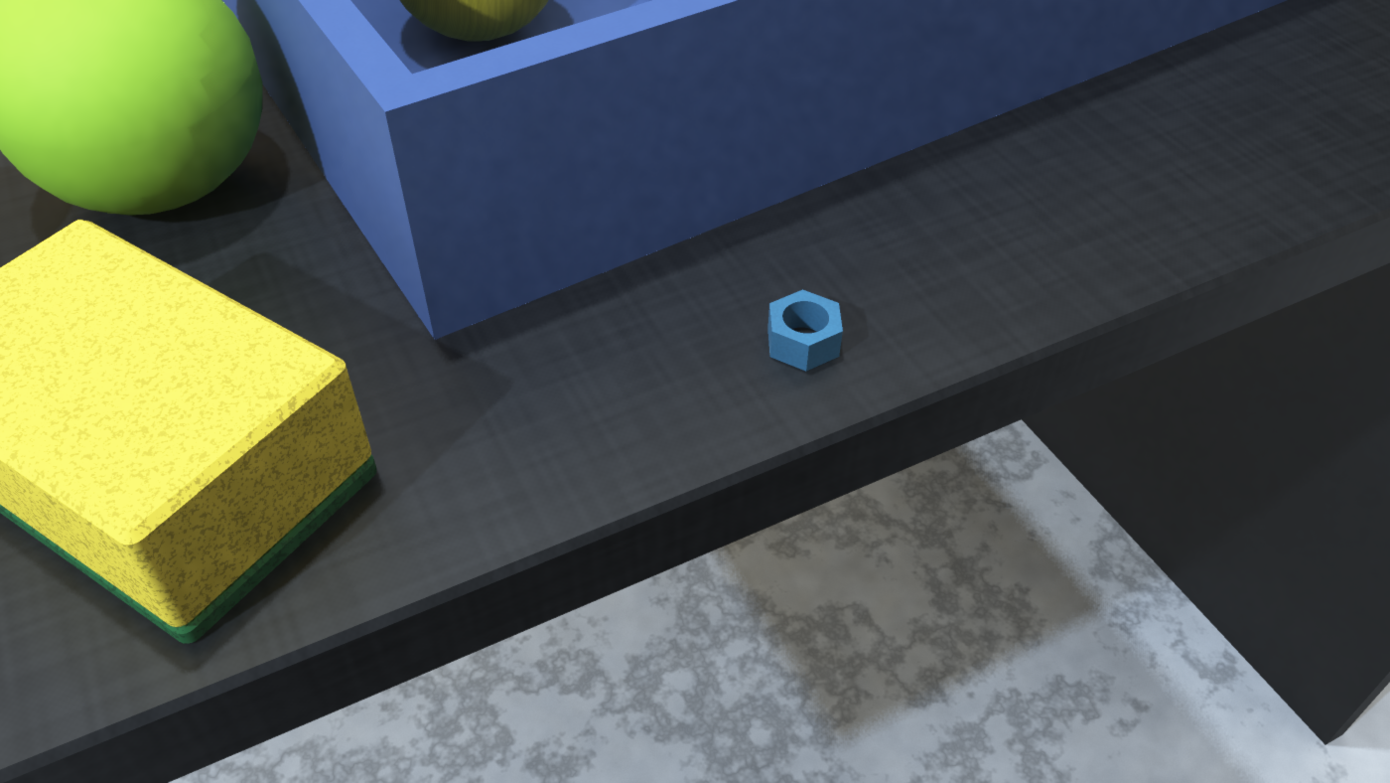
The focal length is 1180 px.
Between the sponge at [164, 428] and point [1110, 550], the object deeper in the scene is point [1110, 550].
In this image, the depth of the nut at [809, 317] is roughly 33.2 cm.
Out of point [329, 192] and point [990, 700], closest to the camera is point [329, 192].
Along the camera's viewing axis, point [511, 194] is 31.2 cm out.
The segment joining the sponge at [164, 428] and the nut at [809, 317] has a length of 16.9 cm.
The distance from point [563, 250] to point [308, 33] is 8.9 cm.
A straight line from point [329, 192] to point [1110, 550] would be 88.7 cm long.
